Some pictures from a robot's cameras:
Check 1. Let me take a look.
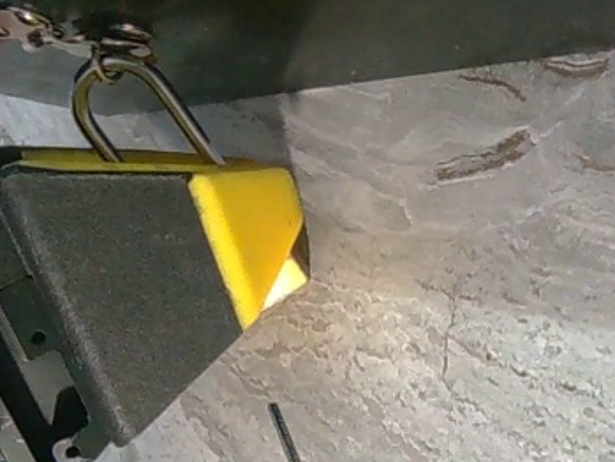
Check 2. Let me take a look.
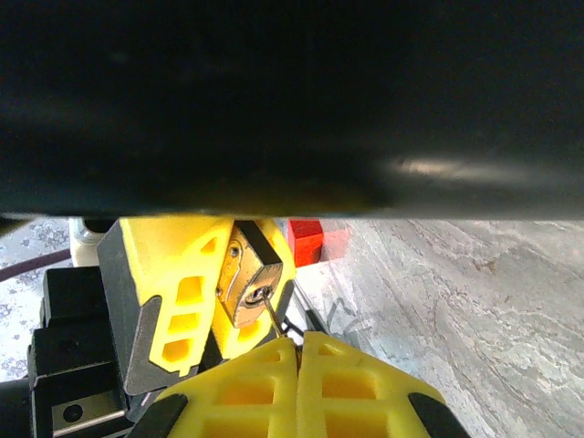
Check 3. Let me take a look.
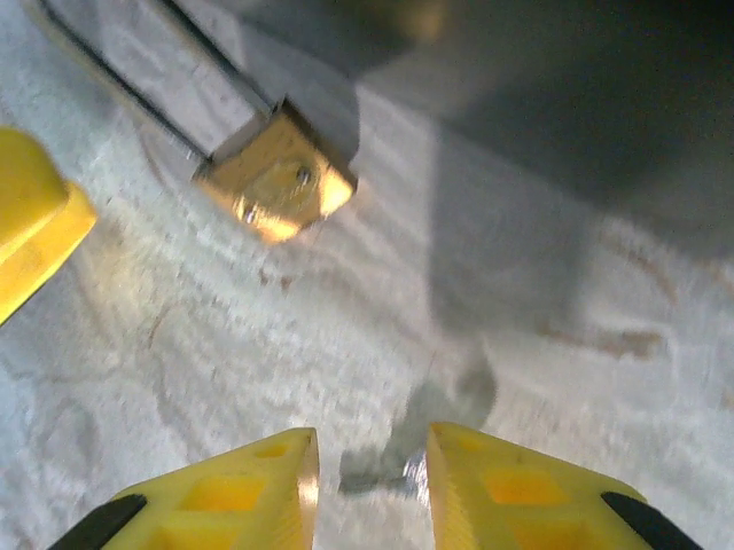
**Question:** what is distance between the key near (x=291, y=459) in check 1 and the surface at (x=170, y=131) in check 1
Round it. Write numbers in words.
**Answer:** Five inches

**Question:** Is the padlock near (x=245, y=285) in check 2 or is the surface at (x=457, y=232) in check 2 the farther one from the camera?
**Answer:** The surface at (x=457, y=232) in check 2

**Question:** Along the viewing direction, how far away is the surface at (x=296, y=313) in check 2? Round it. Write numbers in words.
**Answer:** Twenty-four inches

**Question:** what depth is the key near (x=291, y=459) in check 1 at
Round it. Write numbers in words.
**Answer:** Seven inches

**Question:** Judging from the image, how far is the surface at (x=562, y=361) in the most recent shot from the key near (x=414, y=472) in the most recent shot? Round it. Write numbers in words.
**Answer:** Two inches

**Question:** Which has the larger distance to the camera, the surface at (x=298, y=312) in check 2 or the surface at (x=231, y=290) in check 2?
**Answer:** The surface at (x=298, y=312) in check 2

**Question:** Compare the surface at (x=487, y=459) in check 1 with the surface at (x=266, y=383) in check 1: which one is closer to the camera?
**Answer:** The surface at (x=487, y=459) in check 1

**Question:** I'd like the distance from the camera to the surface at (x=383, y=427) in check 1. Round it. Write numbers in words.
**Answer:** Six inches

